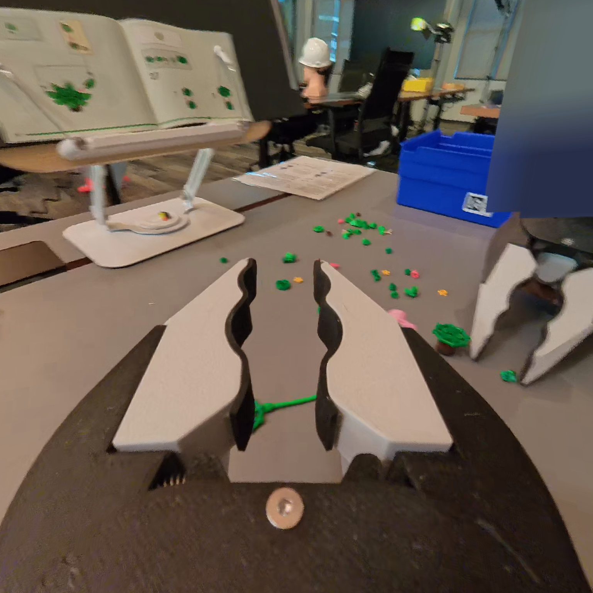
How much distance separates the camera from the spot at pixel (25, 184)? Use a full sentence.
Answer:
In camera coordinates, the spot at pixel (25, 184) has a depth of 107.2 inches.
How much distance separates the camera from the spot at pixel (456, 287)? Use a full sentence.
Answer:
In camera coordinates, the spot at pixel (456, 287) has a depth of 14.4 inches.
How much distance separates the camera from the spot at pixel (374, 144)? Use a full sentence.
Answer:
In camera coordinates, the spot at pixel (374, 144) has a depth of 92.1 inches.
How much distance separates the camera from the spot at pixel (515, 442)? Use a full sentence.
Answer:
In camera coordinates, the spot at pixel (515, 442) has a depth of 2.6 inches.
How much distance separates the camera from the spot at pixel (187, 320)? Use a full sentence.
Answer:
In camera coordinates, the spot at pixel (187, 320) has a depth of 3.8 inches.
How much distance separates the camera from the spot at pixel (456, 346)? Use a full sentence.
Answer:
In camera coordinates, the spot at pixel (456, 346) has a depth of 10.3 inches.
Depth reading at the spot at pixel (384, 116)? Use a full sentence.
Answer:
The range from the camera to the spot at pixel (384, 116) is 90.4 inches.
